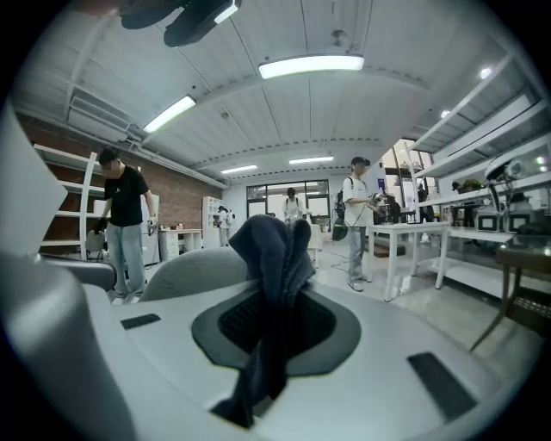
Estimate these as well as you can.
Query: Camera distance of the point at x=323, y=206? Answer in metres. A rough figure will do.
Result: 4.95m
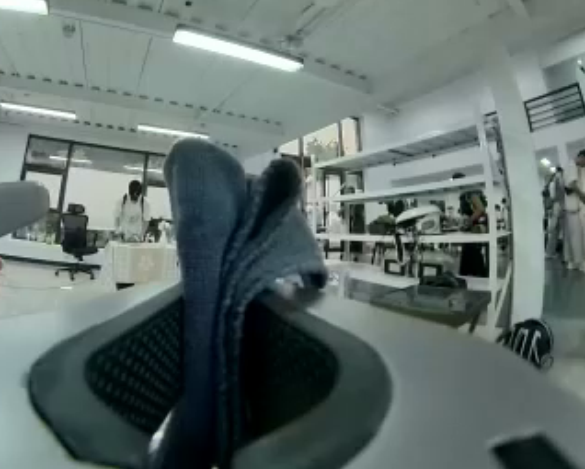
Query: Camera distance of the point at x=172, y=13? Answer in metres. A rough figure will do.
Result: 1.68m
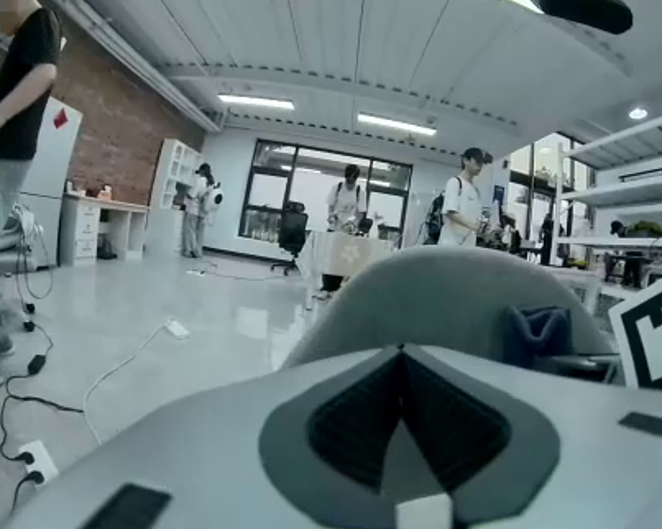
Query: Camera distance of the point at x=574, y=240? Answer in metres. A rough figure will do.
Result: 1.45m
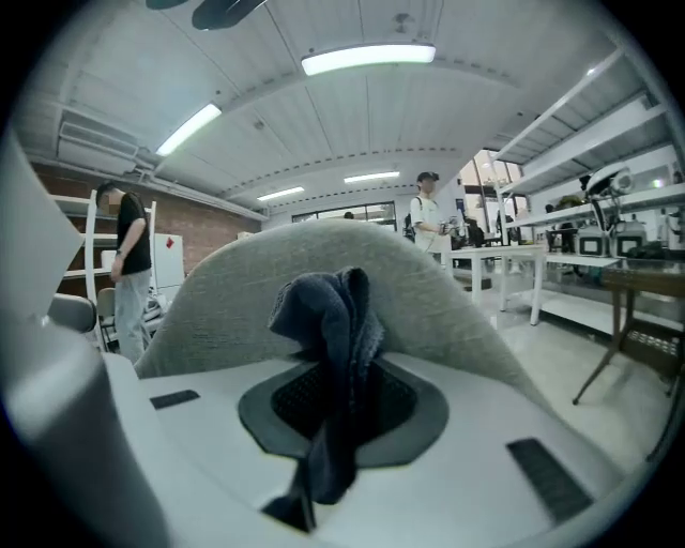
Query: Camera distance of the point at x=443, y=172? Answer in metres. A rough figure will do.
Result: 3.40m
